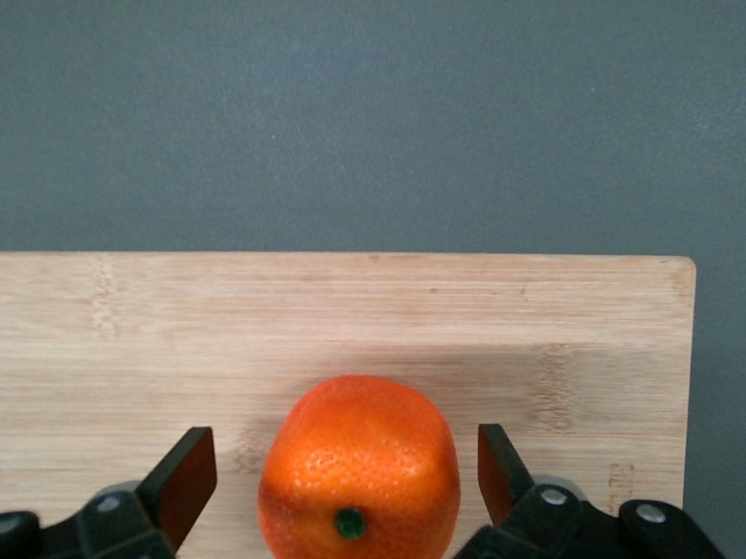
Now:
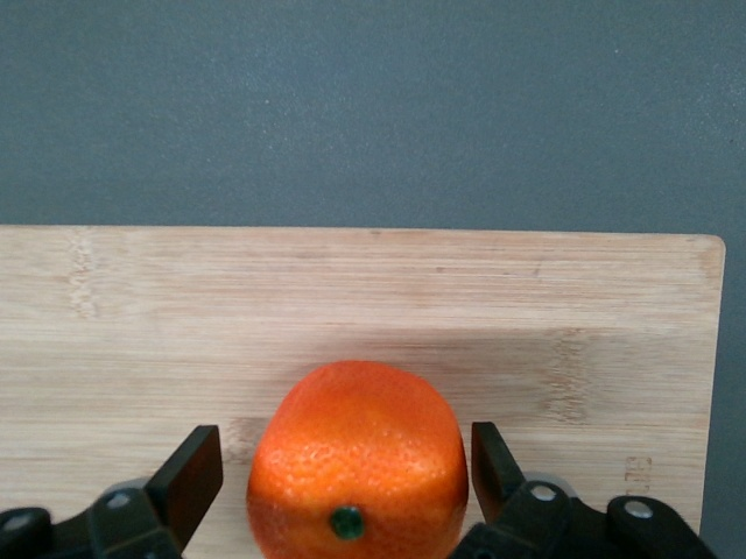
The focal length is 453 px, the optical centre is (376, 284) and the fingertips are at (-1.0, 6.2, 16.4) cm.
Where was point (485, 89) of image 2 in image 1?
[473, 123]
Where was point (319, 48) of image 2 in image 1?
[322, 88]
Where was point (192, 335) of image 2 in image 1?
[205, 353]
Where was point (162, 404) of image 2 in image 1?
[177, 417]
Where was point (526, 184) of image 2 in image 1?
[513, 210]
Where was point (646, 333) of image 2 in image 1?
[625, 348]
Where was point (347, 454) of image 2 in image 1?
[349, 460]
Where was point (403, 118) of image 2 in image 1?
[399, 151]
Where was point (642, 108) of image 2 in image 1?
[618, 141]
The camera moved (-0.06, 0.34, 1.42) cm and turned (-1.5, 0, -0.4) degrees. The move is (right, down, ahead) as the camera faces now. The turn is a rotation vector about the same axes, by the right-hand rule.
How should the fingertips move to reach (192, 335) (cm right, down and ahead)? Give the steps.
Same point in image 1: (205, 353)
Lens distortion: small
Corrected for the turn = (205, 353) rotated by (1.5, 0, 0.4) degrees = (205, 340)
Parallax in x = 205 - 192 = 13 px
Pixels from centre = 205 - 376 = -171 px
Depth = (focal length × move right - pixels from centre × move ahead) / parallax = (453 × (-0.06) - (-171) × 1.42) / 13 = (-27.18 - (-242.82)) / 13 = 215.64 / 13 = 16.6 cm
Right of the camera = (x - centre x) × depth / focal length = (192 - 376) × 16.6 / 453 = -6.7 cm
Down from the camera = (y - centre y) × depth / focal length = (335 - 284) × 16.6 / 453 = 1.9 cm
Offset = (right, down, depth) - fingertips = (-6.7, 1.9, 16.6) - (-1.0, 6.2, 16.4) = (-5.7, -4.3, 0.2) cm
If I closed now, would that point be between the fingertips? no
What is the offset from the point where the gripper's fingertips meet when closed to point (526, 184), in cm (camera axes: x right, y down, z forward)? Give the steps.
Same point in image 1: (513, 210)
Lens distortion: small
Corrected for the turn = (513, 210) rotated by (1.5, 0, 0.4) degrees = (514, 199)
Parallax in y = 199 - 184 = 15 px
Pixels from centre = 199 - 284 = -85 px
Depth = (focal length × move down - pixels from centre × move ahead) / parallax = (453 × 0.34 - (-85) × 1.42) / 15 = (154.02 - (-120.7)) / 15 = 274.72 / 15 = 18.3 cm
Right of the camera = (x - centre x) × depth / focal length = (526 - 376) × 18.3 / 453 = 6.1 cm
Down from the camera = (y - centre y) × depth / focal length = (184 - 284) × 18.3 / 453 = -4.0 cm
Offset = (right, down, depth) - fingertips = (6.1, -4.0, 18.3) - (-1.0, 6.2, 16.4) = (7.1, -10.2, 1.9) cm
If I closed now, would that point be between the fingertips? no
